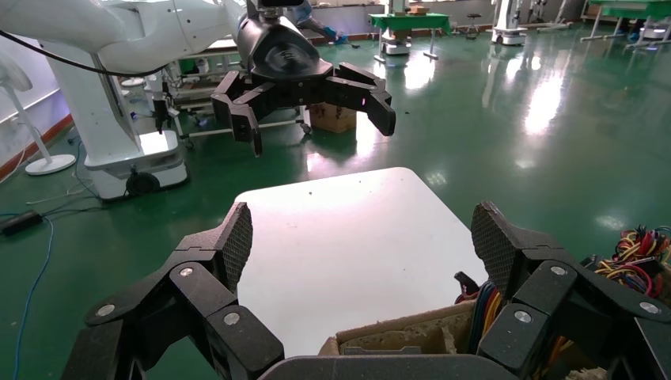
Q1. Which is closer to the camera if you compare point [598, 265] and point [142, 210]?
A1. point [598, 265]

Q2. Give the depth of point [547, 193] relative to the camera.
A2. 7.5 ft

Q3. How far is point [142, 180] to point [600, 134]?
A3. 12.0 ft

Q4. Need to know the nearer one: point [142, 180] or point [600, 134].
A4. point [142, 180]

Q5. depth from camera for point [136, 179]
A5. 7.5 ft

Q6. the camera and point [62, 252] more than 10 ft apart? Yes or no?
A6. no

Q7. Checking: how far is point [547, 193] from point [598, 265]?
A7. 7.3 ft

